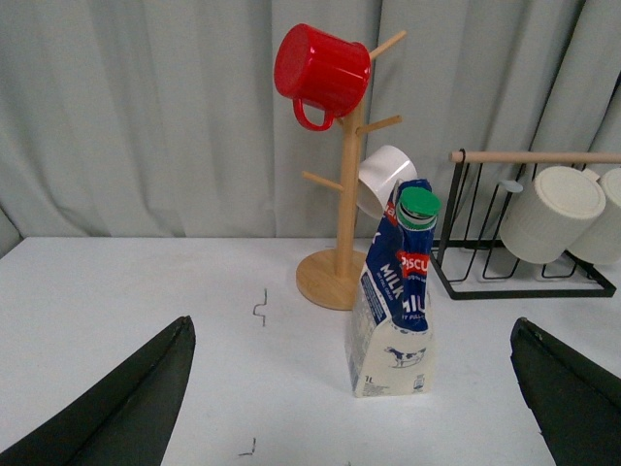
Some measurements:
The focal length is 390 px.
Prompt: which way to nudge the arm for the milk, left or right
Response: It's right for the milk.

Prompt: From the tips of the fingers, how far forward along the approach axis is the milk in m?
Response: Approximately 0.164 m.

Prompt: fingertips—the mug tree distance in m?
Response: Estimated at 0.363 m.

